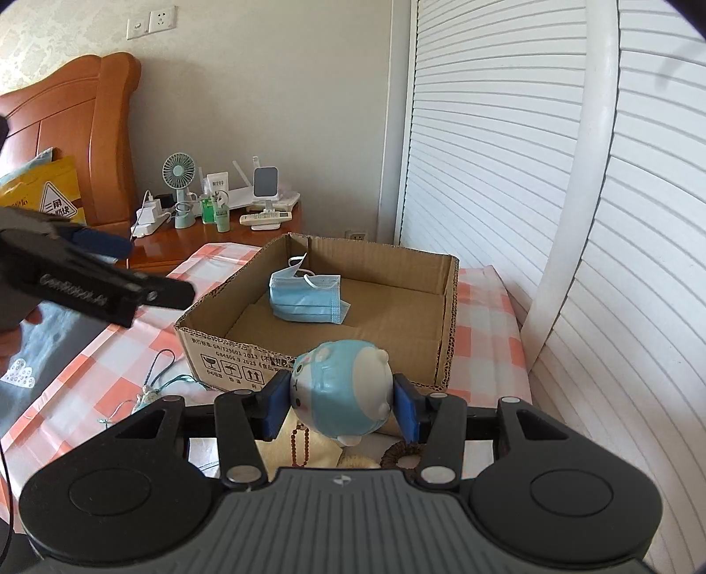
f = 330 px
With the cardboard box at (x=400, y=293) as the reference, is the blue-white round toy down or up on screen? down
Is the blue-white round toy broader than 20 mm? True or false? True.
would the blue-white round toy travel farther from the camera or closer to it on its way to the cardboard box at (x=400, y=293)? farther
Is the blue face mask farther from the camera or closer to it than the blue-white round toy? farther
